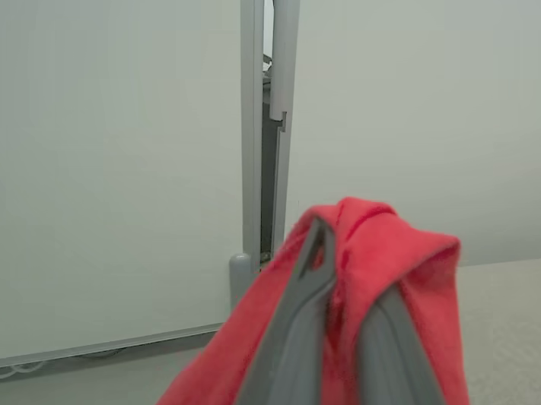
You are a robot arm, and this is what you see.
how far is it the surface at x=151, y=273 to the surface at x=313, y=55
Answer: around 17.7 inches
Estimate how far from the lens the surface at x=103, y=85 is.
Answer: around 20.8 inches
The surface at x=11, y=93 or the surface at x=134, y=194, which one's closer?
Answer: the surface at x=11, y=93
From the camera's viewpoint, is the surface at x=313, y=55 closer in than the surface at x=151, y=273?
Answer: yes
